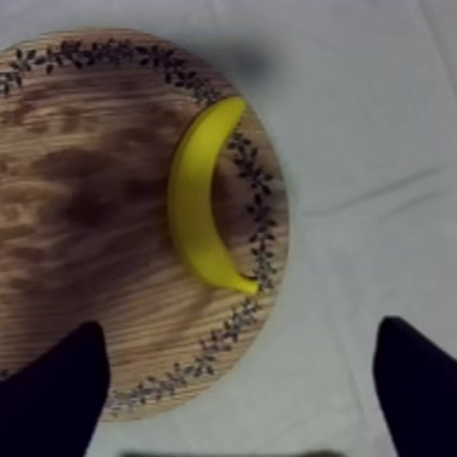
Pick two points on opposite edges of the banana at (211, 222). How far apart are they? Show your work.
Actual size ≈ 12.7 cm
Edges: (203, 112), (216, 286)
Size in the image = √((216 - 203)² + (286 - 112)²) = 174 px
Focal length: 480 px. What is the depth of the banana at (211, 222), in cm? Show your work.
Depth = focal length · actual size / size in the image = 480 · 12.7 / 174 = 35.0 cm
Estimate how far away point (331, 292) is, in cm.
40.2
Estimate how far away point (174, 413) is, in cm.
36.7
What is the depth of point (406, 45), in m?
0.409
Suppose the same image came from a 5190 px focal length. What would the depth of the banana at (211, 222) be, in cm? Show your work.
Depth = focal length · actual size / size in the image = 5190 · 12.7 / 174 = 378.8 cm
